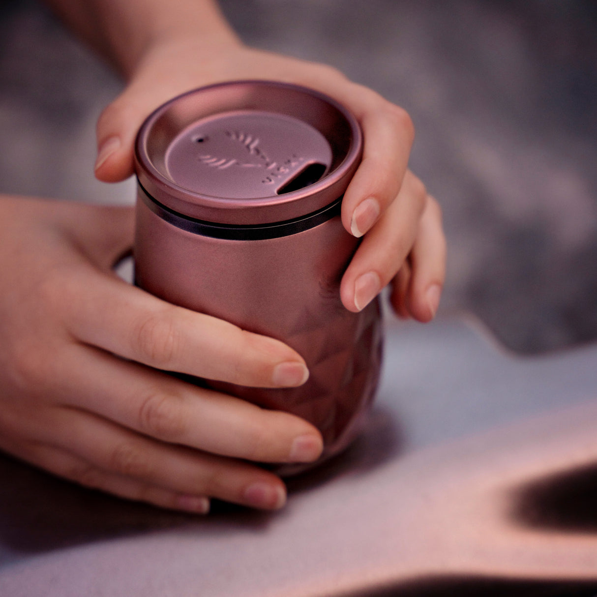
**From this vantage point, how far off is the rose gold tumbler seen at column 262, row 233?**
Roughly 11.1 inches

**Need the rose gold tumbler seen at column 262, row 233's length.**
Roughly 4.8 inches

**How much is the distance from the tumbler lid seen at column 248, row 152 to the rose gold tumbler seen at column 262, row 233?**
Roughly 1.6 inches

